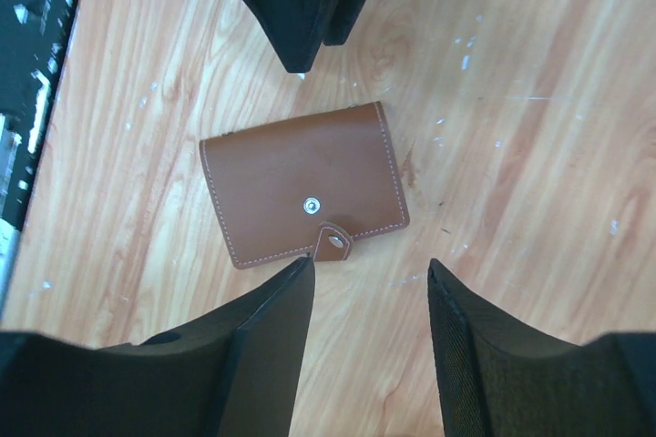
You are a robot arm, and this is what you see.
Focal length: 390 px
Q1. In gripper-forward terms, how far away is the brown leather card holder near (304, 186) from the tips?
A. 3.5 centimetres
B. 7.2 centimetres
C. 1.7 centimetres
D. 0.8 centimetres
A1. B

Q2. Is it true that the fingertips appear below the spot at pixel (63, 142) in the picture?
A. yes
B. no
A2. A

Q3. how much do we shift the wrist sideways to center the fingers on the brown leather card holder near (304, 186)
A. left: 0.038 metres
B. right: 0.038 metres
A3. A

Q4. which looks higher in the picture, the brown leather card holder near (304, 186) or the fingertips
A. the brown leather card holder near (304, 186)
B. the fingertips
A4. A

